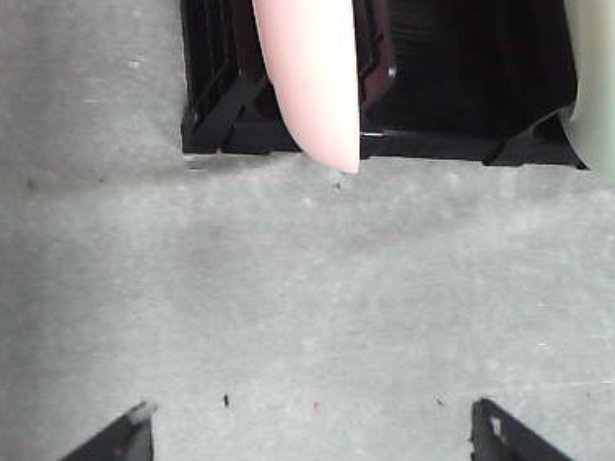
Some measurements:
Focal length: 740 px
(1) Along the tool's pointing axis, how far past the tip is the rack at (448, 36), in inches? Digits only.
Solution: 13.2
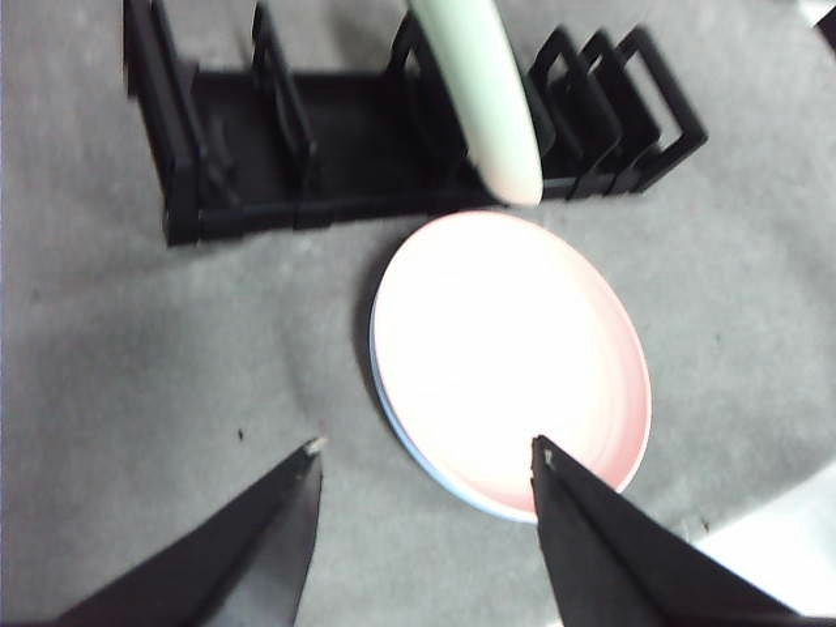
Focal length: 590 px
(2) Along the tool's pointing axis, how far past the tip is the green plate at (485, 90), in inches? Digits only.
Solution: 8.5
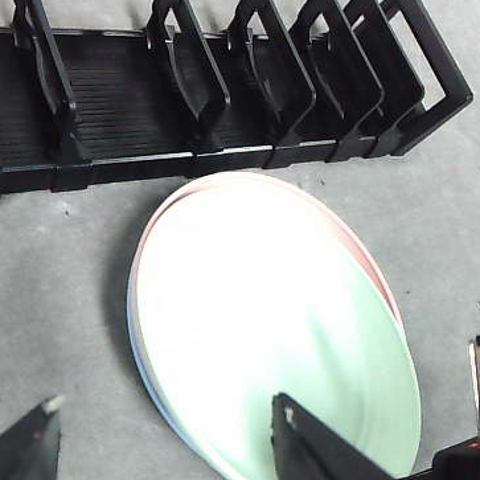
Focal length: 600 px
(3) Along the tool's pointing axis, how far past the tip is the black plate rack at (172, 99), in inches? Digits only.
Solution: 13.5
